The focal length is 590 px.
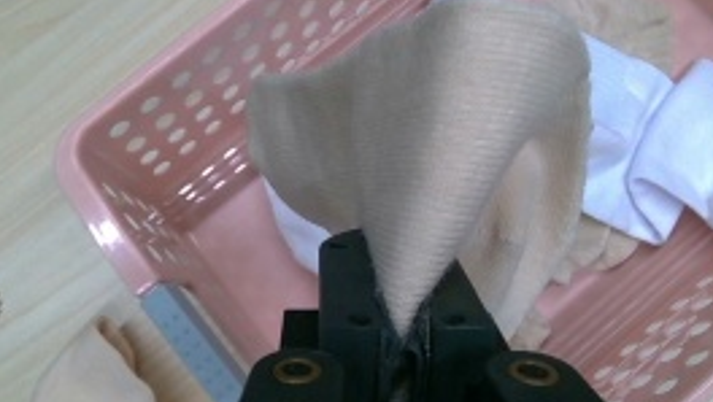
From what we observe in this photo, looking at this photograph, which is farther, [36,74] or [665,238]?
[36,74]

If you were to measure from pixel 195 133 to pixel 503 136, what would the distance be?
0.197 metres

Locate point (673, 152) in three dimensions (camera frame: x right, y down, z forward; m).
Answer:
(0.144, -0.022, 0.275)

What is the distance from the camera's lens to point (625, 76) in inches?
11.08

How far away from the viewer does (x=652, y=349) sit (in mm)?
237

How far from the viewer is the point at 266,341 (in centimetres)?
26.7

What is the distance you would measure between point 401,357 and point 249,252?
199 mm

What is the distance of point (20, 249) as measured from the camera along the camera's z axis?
281mm

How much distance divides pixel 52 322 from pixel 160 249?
100 millimetres

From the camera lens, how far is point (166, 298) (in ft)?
0.635

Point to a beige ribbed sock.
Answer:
(433, 182)

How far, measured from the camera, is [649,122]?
28.2 centimetres

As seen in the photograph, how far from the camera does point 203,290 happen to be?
23.5 centimetres

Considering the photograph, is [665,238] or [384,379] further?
[665,238]

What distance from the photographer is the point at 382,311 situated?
9.0cm

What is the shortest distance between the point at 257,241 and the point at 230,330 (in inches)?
2.35

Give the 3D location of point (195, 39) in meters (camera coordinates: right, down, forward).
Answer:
(-0.059, -0.059, 0.216)

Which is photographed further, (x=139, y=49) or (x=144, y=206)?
(x=139, y=49)
